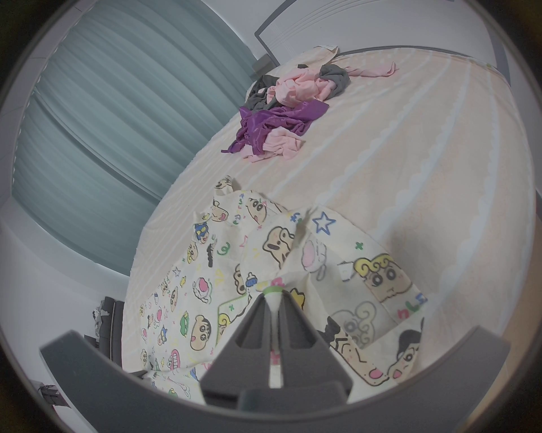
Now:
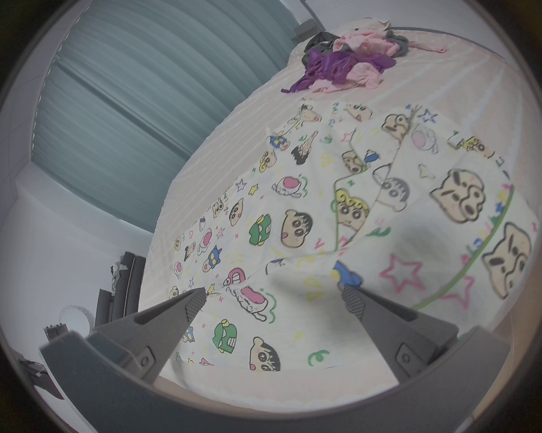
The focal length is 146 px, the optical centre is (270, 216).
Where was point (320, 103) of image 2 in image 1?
[228, 195]
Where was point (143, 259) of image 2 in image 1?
[122, 306]
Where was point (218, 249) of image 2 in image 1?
[165, 329]
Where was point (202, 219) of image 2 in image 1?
[156, 294]
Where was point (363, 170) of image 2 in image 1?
[244, 294]
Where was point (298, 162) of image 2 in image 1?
[209, 264]
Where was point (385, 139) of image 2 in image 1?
[265, 262]
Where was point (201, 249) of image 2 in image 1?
[156, 323]
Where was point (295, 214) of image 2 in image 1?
[203, 319]
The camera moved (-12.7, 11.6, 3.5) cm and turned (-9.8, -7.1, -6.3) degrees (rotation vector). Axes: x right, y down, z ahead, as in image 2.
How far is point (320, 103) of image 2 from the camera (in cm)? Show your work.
In image 1: (228, 195)
Lens distortion: too large to triangulate
Estimated depth ≈ 21.0 cm
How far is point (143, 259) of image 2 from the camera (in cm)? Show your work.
In image 1: (122, 306)
Lens distortion: too large to triangulate
Estimated depth ≈ 166.7 cm
